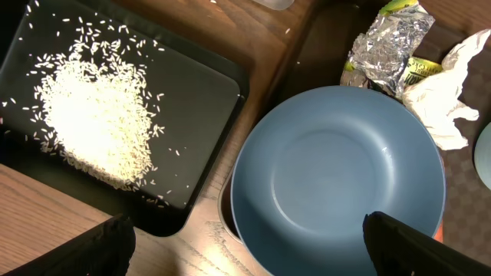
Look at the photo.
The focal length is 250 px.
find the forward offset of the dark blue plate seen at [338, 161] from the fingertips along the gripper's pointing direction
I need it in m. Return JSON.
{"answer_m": 0.167}
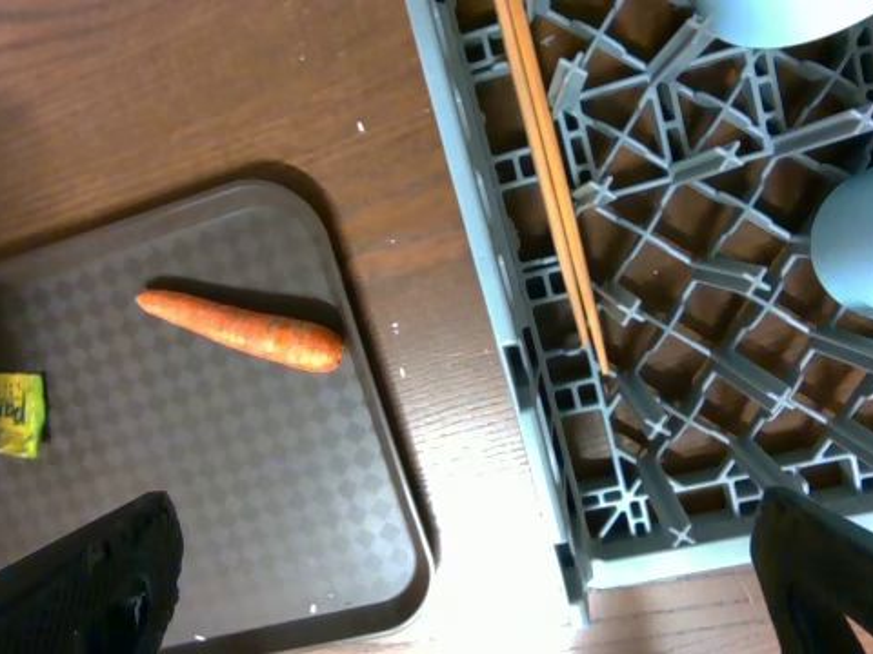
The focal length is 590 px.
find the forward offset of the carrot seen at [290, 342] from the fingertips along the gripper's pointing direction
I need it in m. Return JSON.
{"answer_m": 0.240}
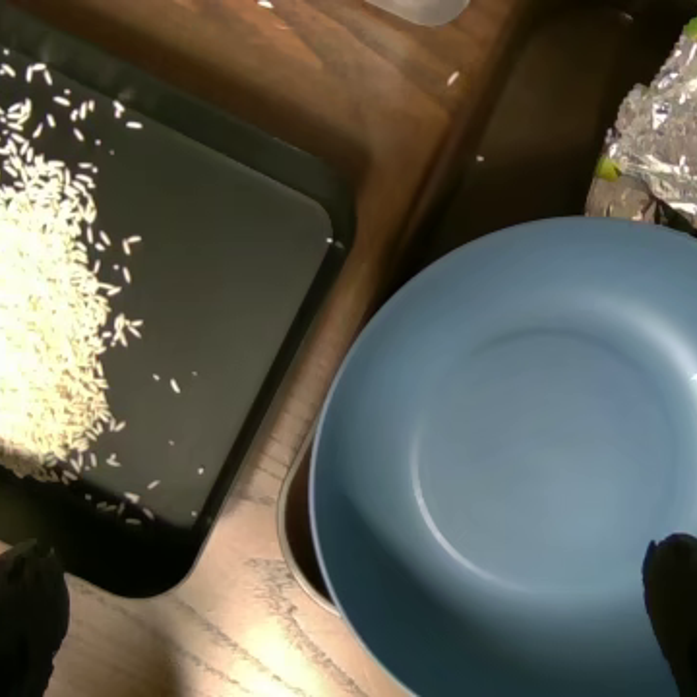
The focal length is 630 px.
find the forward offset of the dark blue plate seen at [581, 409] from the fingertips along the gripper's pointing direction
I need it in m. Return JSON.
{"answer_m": 0.167}
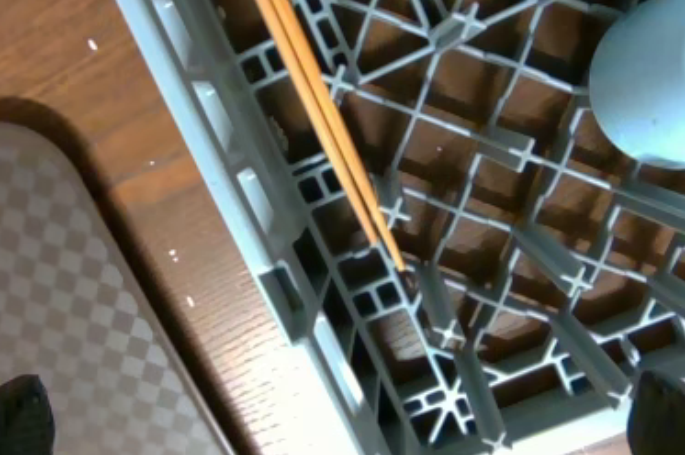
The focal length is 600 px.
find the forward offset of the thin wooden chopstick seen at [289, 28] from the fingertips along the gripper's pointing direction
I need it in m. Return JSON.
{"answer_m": 0.218}
